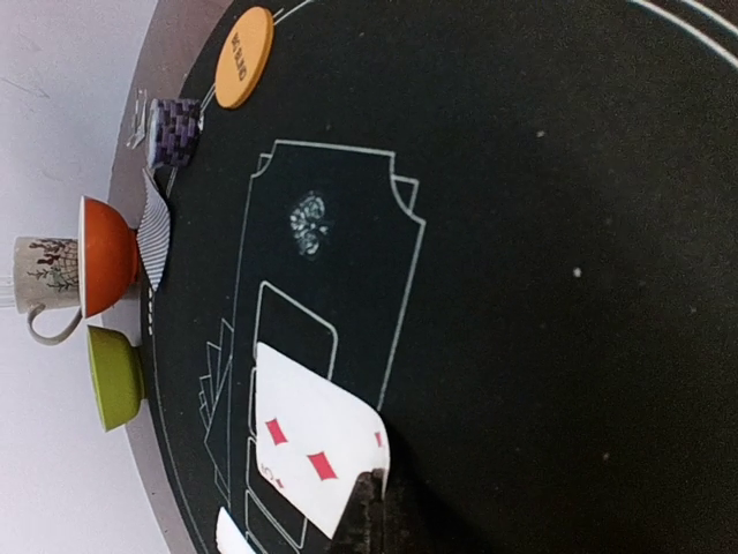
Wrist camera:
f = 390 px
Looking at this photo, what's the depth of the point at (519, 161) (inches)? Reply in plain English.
The distance between the lens and the point at (519, 161) is 2.7 inches.

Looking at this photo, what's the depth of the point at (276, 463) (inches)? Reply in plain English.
The distance between the lens and the point at (276, 463) is 5.5 inches.

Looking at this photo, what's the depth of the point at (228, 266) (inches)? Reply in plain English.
The distance between the lens and the point at (228, 266) is 6.2 inches.

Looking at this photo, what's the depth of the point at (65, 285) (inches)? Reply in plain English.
The distance between the lens and the point at (65, 285) is 13.5 inches.

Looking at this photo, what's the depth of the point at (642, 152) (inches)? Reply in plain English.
The distance between the lens and the point at (642, 152) is 2.0 inches.

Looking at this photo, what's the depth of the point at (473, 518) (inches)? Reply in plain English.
The distance between the lens and the point at (473, 518) is 3.1 inches.

